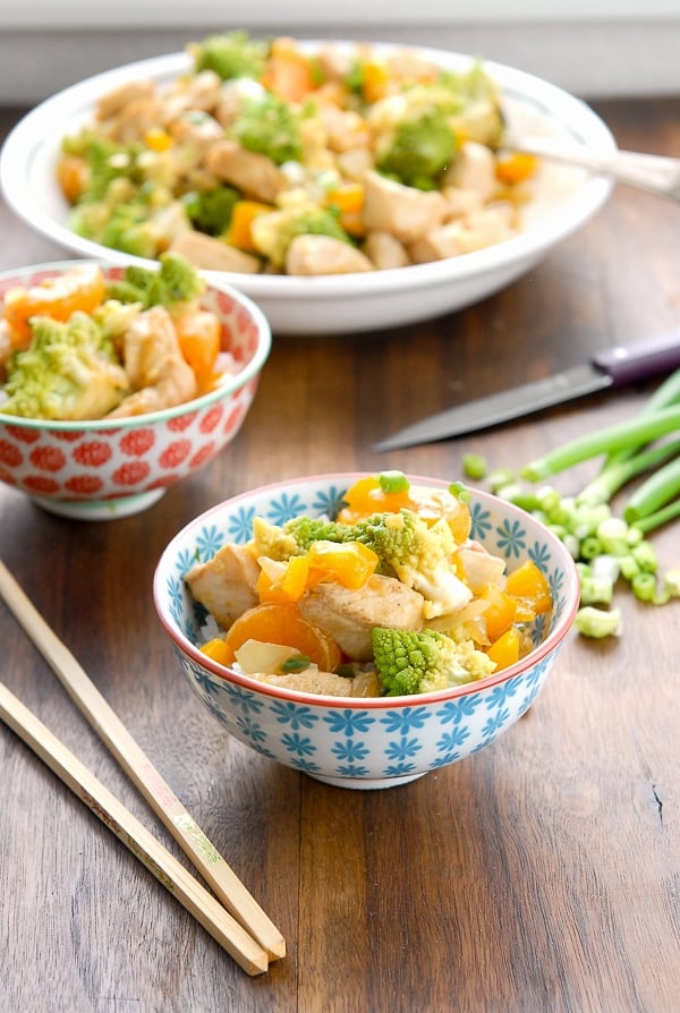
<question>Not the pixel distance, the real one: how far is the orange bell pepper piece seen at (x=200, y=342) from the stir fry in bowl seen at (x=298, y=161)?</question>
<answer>19.1 centimetres.</answer>
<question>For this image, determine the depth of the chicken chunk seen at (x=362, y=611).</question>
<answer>54.9 centimetres.</answer>
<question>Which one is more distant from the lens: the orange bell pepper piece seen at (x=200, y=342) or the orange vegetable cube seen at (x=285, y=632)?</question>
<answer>The orange bell pepper piece.</answer>
